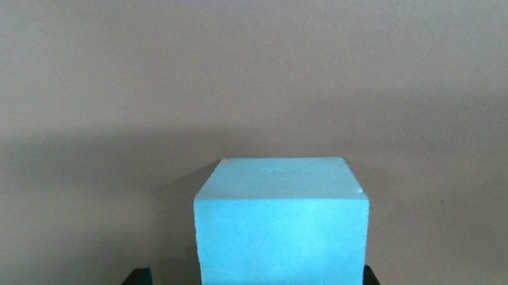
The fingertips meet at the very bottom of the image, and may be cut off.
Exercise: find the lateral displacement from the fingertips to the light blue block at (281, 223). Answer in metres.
It's 0.012 metres right.
